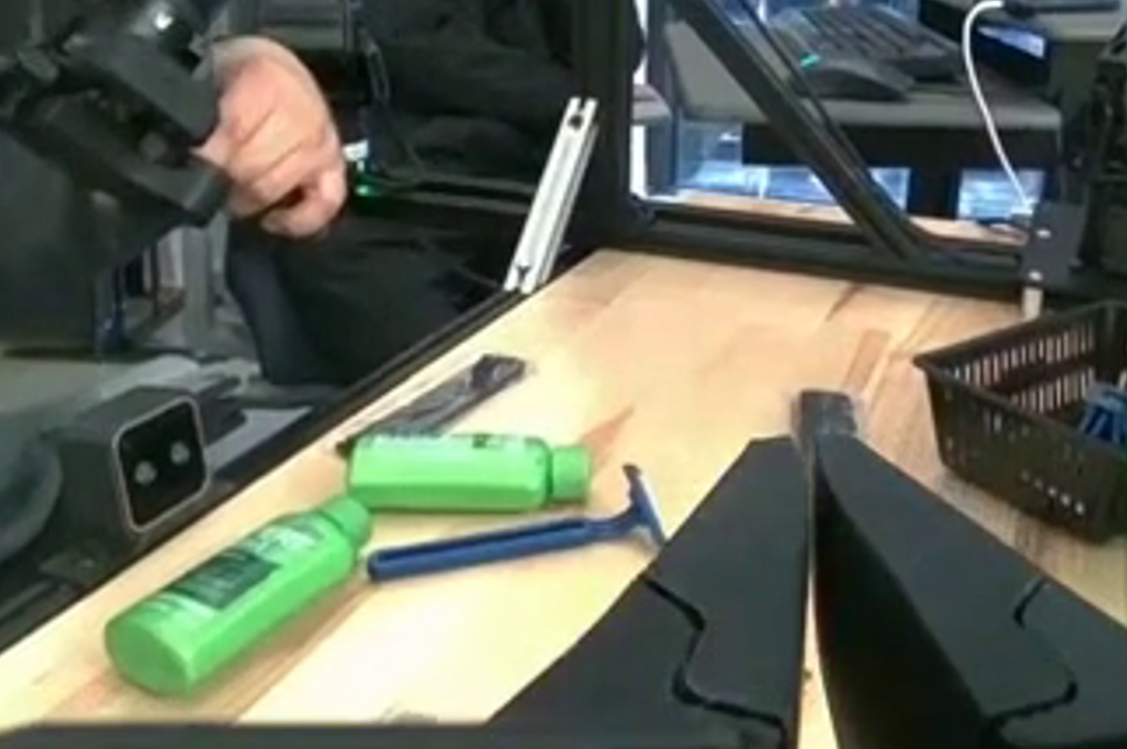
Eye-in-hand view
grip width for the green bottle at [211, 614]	0.032 meters.
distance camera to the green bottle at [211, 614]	0.362 meters.
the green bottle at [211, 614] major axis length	0.096 meters.
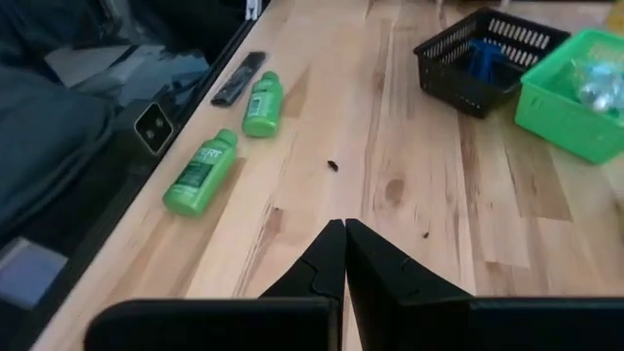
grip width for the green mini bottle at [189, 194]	0.037 meters.
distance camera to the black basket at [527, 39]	0.396 meters.
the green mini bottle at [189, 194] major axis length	0.100 meters.
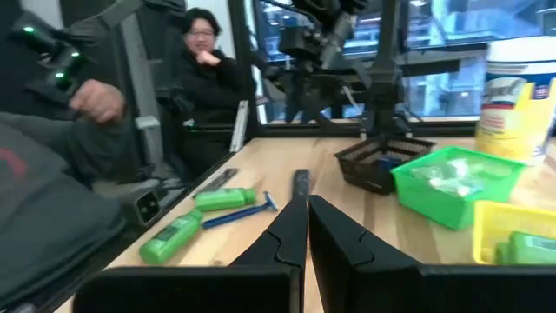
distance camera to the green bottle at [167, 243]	0.359 meters.
